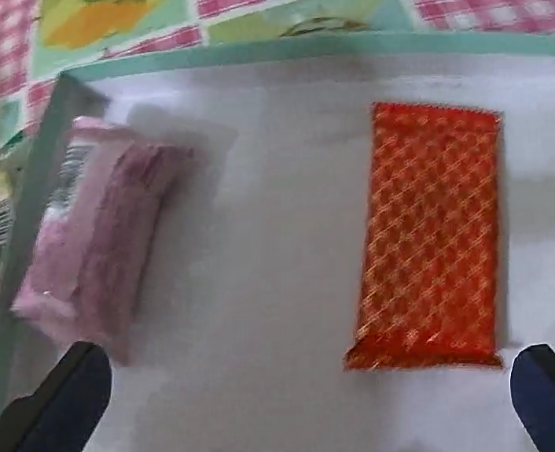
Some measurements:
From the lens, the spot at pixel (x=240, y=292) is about 205 mm away.
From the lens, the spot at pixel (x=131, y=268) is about 199 mm away.
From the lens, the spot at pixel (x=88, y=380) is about 96 mm away.
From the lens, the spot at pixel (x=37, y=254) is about 190 mm away.
